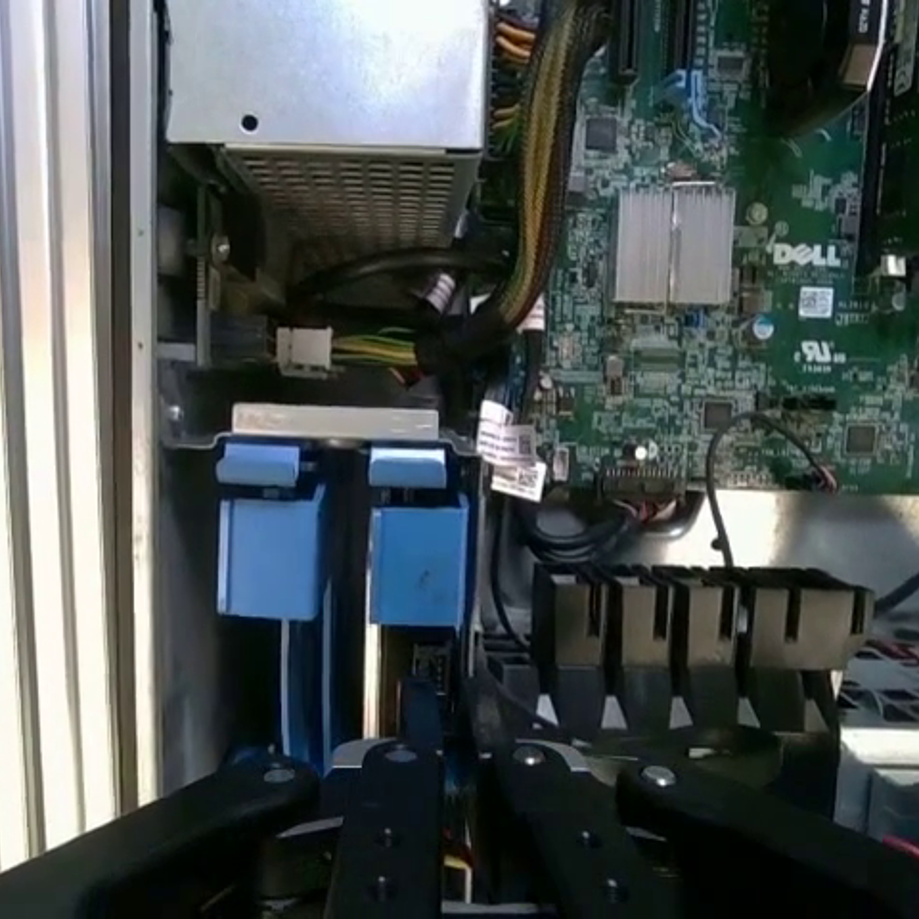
<question>How much is the width of the silver heatsink located at (674, 230)?</question>
<answer>44mm or so.</answer>
<question>How much distance separates the camera from the silver heatsink located at (674, 230)?</question>
<answer>About 286mm from the camera.</answer>
